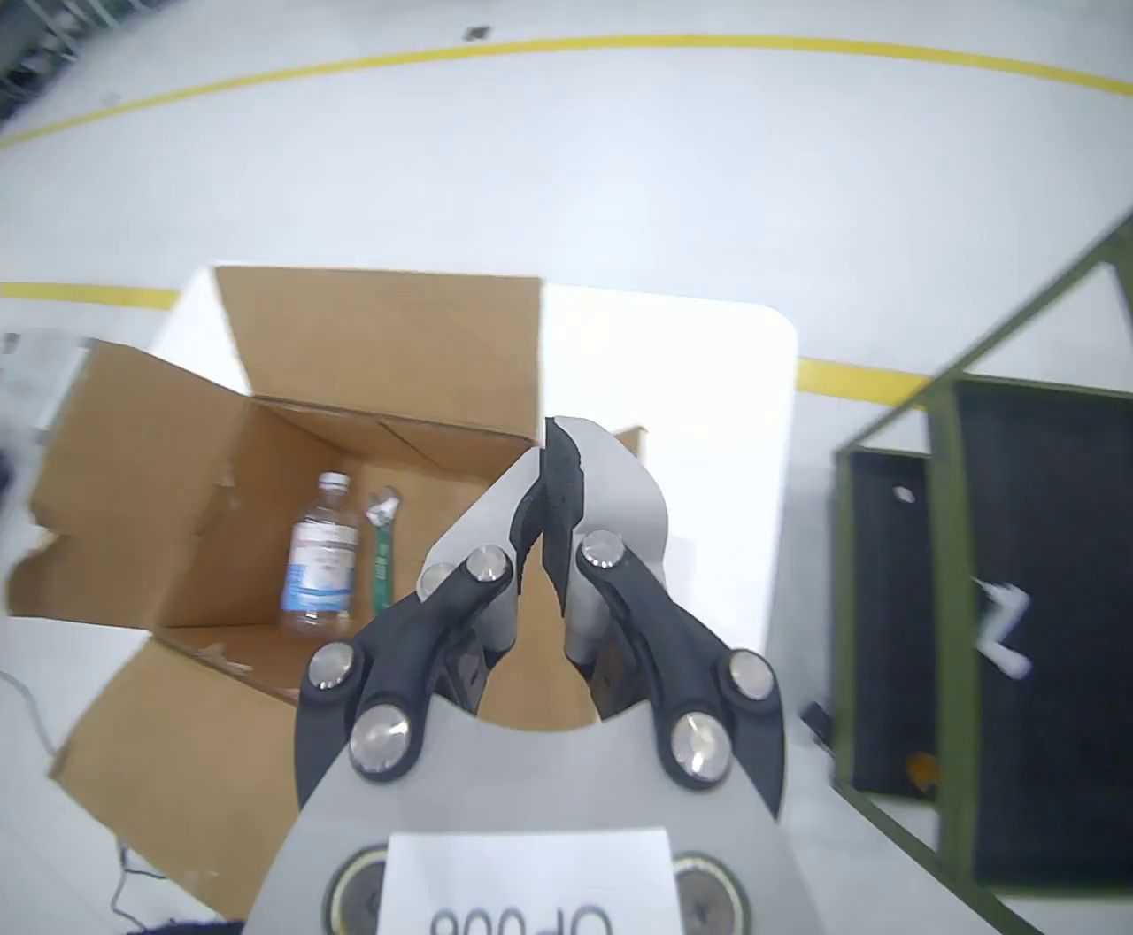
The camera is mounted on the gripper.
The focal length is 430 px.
Is the bottle @ (324, 540) slimmer than 1 inch? Return a boolean. -> false
Right or left? Which way must the box @ (174, 485) be moved for it to appear horizontally centred in the photo? -> right
What is the camera-frame offset (left/right, up/down, forward/back) of the box @ (174, 485) relative to the bottle @ (324, 540)? In inches, please. -> 3.5 inches to the left, 2.6 inches up, 3.5 inches back
